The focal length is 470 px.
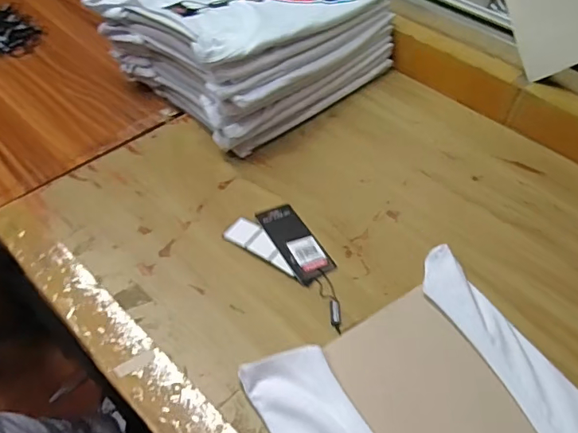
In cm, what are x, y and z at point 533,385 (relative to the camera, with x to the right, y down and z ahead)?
(22.7, 15.7, 43.3)

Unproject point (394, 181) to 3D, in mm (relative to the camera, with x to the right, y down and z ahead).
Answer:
(139, -47, 610)

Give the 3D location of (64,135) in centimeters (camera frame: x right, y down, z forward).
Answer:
(-31.6, -11.4, 66.6)

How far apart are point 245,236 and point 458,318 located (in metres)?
0.245

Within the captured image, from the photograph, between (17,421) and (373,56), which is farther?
(17,421)

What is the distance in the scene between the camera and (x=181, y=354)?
45.5 cm

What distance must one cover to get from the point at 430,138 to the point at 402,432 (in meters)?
0.400

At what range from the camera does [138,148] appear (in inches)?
24.99

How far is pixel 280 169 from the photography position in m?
0.616

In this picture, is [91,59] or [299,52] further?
[91,59]

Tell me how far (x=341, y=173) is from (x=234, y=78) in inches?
7.24

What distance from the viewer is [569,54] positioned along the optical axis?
23.91 inches

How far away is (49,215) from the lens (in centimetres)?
55.3

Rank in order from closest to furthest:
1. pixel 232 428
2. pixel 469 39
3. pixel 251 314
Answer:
pixel 232 428 < pixel 251 314 < pixel 469 39

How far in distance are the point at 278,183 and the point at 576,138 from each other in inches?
16.52

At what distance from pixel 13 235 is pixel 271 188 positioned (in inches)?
11.65

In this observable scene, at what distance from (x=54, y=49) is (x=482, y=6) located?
2.332 feet

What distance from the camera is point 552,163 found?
62.7 centimetres

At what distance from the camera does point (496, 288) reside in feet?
1.699

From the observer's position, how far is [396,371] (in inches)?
17.86

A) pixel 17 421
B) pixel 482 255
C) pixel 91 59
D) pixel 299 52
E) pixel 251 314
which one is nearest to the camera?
pixel 251 314

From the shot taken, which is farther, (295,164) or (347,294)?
(295,164)

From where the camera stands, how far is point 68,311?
18.67 inches
